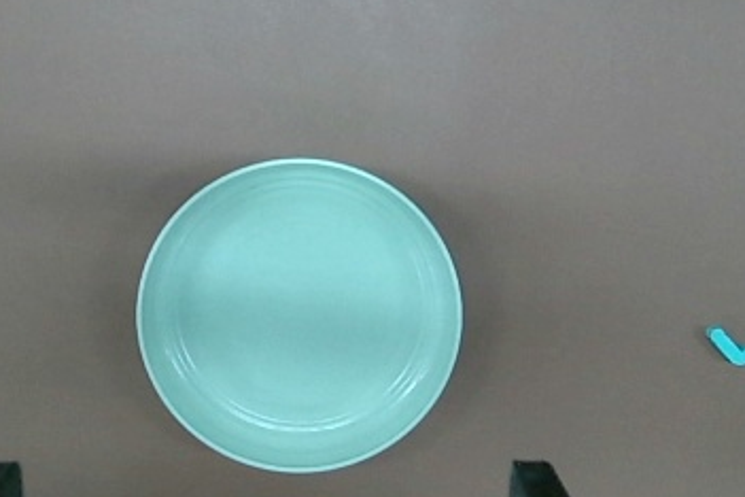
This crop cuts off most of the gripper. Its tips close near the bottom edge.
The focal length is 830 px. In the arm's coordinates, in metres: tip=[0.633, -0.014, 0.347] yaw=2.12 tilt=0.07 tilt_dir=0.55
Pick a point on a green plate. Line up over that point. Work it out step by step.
Green plate: pixel (298, 313)
Where the gripper would land: (304, 179)
Gap right in the image: about -0.006 m
Gap up in the image: about -0.086 m
Image right, in the arm's axes = (cos(yaw), sin(yaw)) = (cos(2.12), sin(2.12)) = (-0.522, 0.853)
Image up, in the arm's axes = (-sin(yaw), cos(yaw)) = (-0.853, -0.522)
Move = gap right * image right + gap up * image up = -0.006 * (-0.522, 0.853) + (-0.086) * (-0.853, -0.522) = (0.076, 0.040) m
Target = tip + move = (0.633, -0.014) + (0.076, 0.040) = (0.709, 0.026) m
Distance to move = sqrt(0.076^2 + 0.040^2) = 0.086 m
Lined up before the move (within 0.02 m)? 0.086 >= 0.02, so no
